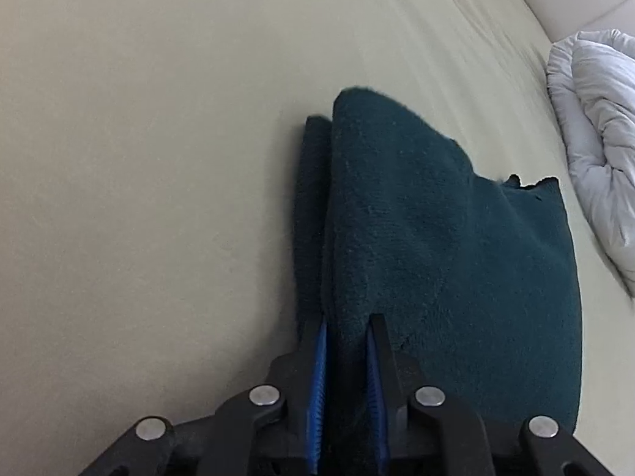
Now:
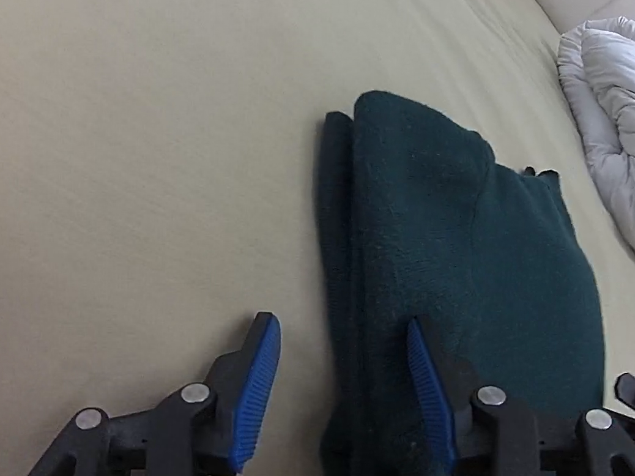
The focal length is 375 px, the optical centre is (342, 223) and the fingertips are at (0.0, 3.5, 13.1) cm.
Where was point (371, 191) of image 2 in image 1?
[348, 190]
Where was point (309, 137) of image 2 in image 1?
[288, 141]
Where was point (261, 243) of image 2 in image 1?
[235, 247]
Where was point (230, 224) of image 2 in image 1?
[206, 228]
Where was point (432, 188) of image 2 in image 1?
[409, 190]
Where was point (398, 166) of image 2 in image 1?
[377, 164]
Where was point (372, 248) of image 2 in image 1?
[344, 252]
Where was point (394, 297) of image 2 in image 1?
[363, 304]
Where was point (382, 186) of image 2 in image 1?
[360, 184]
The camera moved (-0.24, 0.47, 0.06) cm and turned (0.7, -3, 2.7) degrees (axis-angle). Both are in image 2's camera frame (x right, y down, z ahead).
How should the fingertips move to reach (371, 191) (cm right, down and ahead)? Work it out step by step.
Match in image 1: (348, 190)
Lens distortion: small
With the camera's turn undone = (348, 190) rotated by (-0.7, 3, -2.7) degrees = (366, 194)
Disparity in x = 366 − 371 = -5 px, too small to triangulate
Depth by eye ≈ 15.5 cm
Right of the camera = (x − centre x) × depth ÷ focal length = (371 − 342) × 15.5 ÷ 375 = 1.2 cm
Down from the camera = (y − centre y) × depth ÷ focal length = (191 − 223) × 15.5 ÷ 375 = -1.3 cm
Offset = (right, down, depth) − fingertips = (1.2, -1.3, 15.5) − (0.0, 3.5, 13.1) = (1.2, -4.8, 2.4) cm
If I closed now, would that point be between the fingertips? no
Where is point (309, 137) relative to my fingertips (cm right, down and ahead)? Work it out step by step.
Match in image 1: (288, 141)
Lens distortion: too large to triangulate
Depth by eye ≈ 16.6 cm
Right of the camera = (x − centre x) × depth ÷ focal length = (309 − 342) × 16.6 ÷ 375 = -1.5 cm
Down from the camera = (y − centre y) × depth ÷ focal length = (137 − 223) × 16.6 ÷ 375 = -3.8 cm
Offset = (right, down, depth) − fingertips = (-1.5, -3.8, 16.6) − (0.0, 3.5, 13.1) = (-1.5, -7.3, 3.5) cm
If I closed now, would that point be between the fingertips? no
